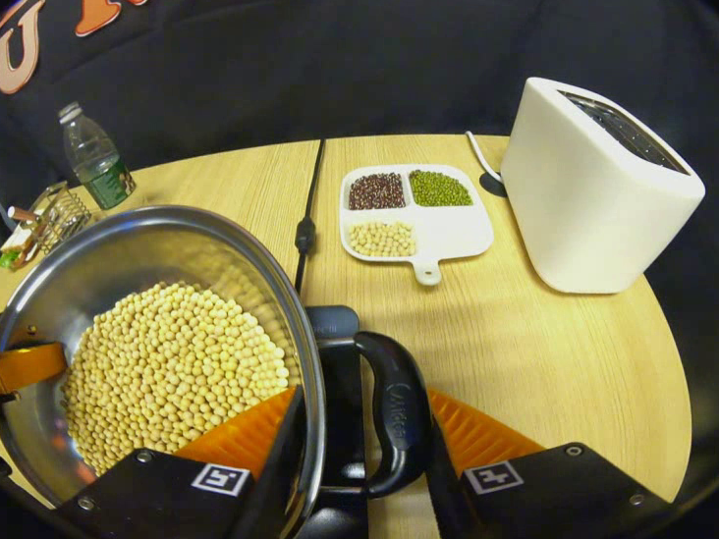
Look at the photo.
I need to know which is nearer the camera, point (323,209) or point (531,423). point (531,423)
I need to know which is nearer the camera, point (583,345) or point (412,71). point (583,345)
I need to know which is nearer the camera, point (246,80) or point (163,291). point (163,291)
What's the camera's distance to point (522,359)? about 21.3 centimeters
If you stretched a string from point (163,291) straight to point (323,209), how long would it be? about 18.0 centimeters
